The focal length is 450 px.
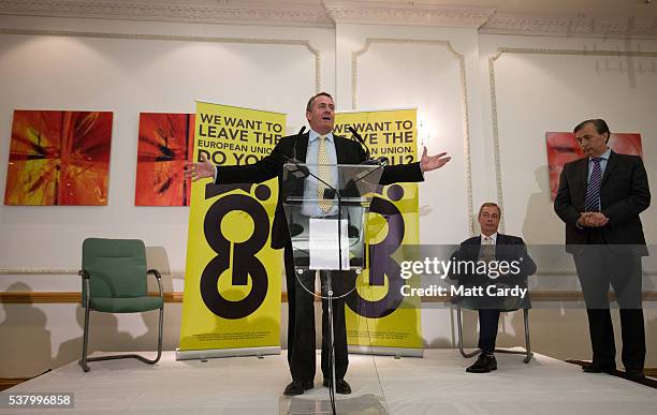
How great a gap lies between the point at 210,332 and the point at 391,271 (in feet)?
5.28

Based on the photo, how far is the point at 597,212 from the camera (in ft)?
10.5

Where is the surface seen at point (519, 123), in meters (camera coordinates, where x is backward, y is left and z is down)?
(-4.99, -2.10, -0.92)

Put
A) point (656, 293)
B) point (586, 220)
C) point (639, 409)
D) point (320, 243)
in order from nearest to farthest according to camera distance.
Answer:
point (320, 243), point (639, 409), point (586, 220), point (656, 293)

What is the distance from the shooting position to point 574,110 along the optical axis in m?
5.08

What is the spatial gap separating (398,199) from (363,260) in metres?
2.13

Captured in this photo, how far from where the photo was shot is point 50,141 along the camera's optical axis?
453cm

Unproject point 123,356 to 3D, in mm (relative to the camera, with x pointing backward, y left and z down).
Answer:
(-3732, 1683, 1228)

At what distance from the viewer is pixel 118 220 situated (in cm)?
450

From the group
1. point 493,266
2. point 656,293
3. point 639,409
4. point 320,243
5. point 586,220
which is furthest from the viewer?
point 656,293

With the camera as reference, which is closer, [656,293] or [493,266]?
[493,266]

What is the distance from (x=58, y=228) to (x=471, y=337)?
421cm

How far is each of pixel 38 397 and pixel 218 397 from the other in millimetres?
1021

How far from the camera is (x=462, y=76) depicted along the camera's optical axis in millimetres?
4941

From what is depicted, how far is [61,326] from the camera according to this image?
432 cm

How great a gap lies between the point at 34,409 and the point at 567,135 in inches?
207

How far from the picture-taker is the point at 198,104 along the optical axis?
391 cm

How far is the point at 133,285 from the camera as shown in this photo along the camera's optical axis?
153 inches

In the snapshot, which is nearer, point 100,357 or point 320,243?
point 320,243

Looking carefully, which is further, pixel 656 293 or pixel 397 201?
pixel 656 293

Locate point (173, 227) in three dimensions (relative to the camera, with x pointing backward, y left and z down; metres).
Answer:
(-4.54, 1.55, 0.20)

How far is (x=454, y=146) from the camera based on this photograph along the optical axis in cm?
482

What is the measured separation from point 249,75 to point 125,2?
59.4 inches
